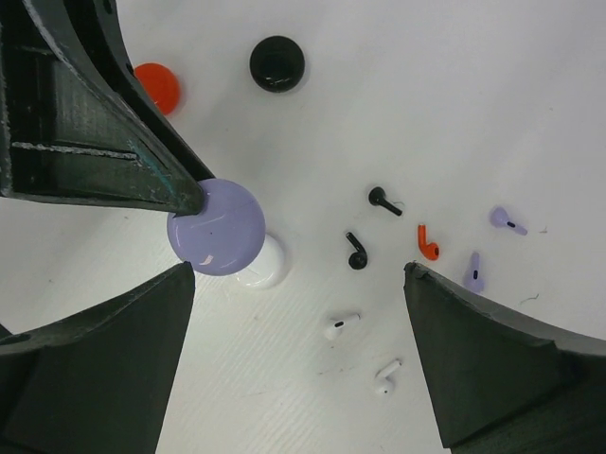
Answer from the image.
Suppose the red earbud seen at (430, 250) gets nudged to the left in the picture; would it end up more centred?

yes

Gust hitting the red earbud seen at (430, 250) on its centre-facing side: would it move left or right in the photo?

right

